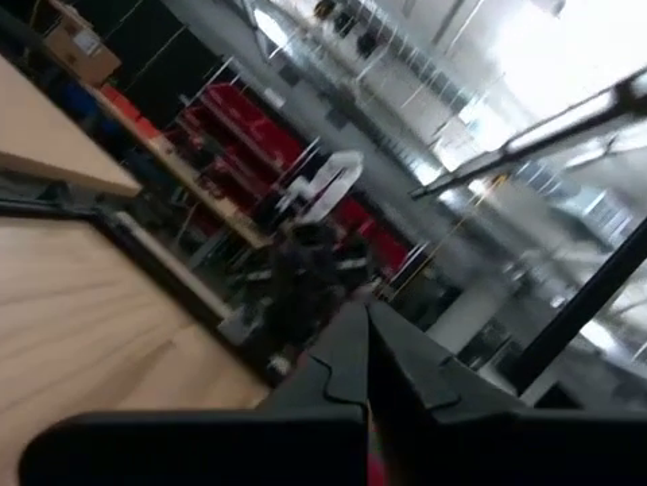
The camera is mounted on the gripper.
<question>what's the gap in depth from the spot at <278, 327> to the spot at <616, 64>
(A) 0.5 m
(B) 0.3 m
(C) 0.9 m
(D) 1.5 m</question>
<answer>(D) 1.5 m</answer>
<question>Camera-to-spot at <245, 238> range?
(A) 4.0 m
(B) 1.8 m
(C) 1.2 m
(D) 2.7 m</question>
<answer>(D) 2.7 m</answer>
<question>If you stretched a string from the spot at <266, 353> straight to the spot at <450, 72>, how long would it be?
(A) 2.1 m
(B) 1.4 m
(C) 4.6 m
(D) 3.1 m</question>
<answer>(D) 3.1 m</answer>
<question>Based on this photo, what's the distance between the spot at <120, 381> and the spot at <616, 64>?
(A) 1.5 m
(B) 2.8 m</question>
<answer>(B) 2.8 m</answer>
